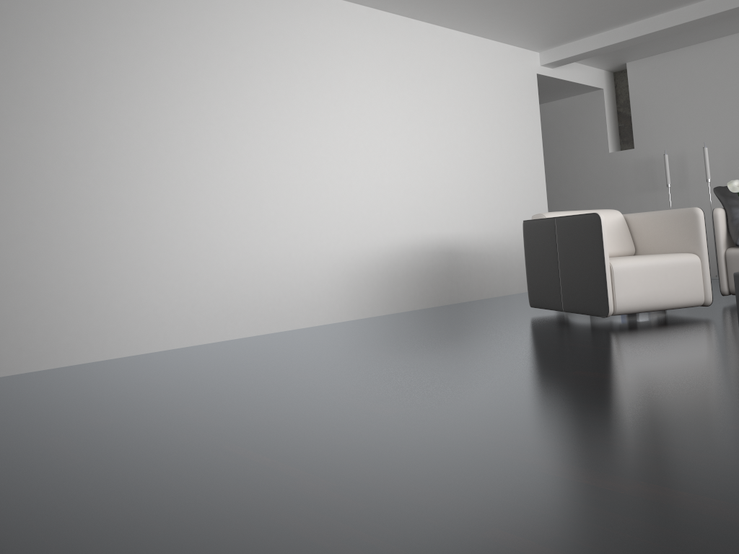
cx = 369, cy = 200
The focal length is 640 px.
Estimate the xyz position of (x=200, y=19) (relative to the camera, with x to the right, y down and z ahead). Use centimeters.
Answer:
(-111, -119, 419)

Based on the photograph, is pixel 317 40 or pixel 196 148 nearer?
pixel 196 148

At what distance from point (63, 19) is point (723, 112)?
6249 millimetres

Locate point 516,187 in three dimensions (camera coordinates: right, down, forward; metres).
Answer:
(1.46, -0.13, 6.31)

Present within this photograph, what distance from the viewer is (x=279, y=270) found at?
4.40 meters

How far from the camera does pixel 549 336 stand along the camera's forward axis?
11.2 feet

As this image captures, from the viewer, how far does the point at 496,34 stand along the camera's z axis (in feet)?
20.0

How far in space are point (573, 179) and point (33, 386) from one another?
6.60 m

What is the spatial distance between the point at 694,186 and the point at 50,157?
6270mm

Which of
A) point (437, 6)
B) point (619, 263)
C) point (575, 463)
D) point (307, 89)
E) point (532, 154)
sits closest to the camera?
point (575, 463)

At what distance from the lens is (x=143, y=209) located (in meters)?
3.81

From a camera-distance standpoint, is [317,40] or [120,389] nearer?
[120,389]

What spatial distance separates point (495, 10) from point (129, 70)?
313 cm

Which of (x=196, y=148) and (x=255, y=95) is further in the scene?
(x=255, y=95)

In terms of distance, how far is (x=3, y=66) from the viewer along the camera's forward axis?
3389 millimetres

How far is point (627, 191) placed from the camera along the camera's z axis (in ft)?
24.4

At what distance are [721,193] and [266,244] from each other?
3.24 meters

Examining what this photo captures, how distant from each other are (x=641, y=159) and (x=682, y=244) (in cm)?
359

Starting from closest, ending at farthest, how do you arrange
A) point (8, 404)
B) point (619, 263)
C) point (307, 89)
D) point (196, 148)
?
point (8, 404)
point (619, 263)
point (196, 148)
point (307, 89)

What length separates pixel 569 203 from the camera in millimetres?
8020

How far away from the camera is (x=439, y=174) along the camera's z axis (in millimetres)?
5586

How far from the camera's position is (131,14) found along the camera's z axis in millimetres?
3880

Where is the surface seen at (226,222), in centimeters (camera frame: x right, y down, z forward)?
(-94, 14, 417)
